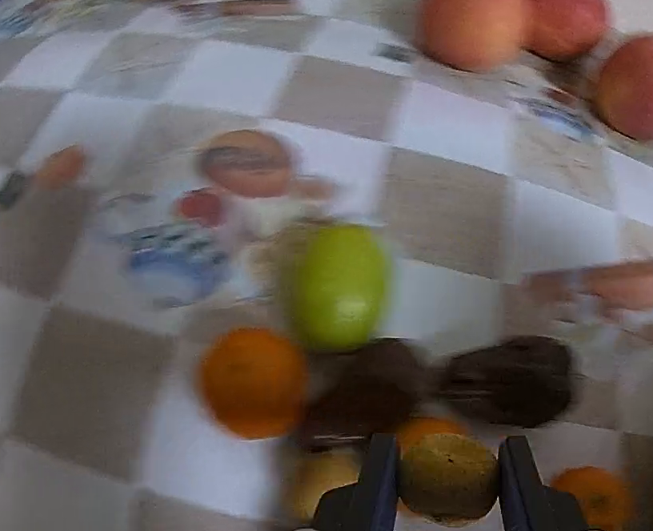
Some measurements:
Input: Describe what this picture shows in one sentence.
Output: A gripper holds a roundish yellowish-brown item above a checkered, printed tablecloth scattered with orange, green, dark brown and reddish fruit-like items.
Input: So how far away from us is the green mango near (338, 285) in this picture? (in cm)
Output: 17.5
Input: Depth reading at the checkered tablecloth near (354, 115)? (in cm)
Output: 25.8
Input: Tell me: the yellow-green fruit near (449, 478) or the surface at (143, 483), which is nearer the camera?
Output: yellow-green fruit near (449, 478)
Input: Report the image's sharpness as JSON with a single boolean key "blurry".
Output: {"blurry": true}
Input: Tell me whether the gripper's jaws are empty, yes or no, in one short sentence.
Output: No, there is something between the jaws.
Input: Please report the distance between the lens and the surface at (570, 21). (in cm)
Output: 28.5
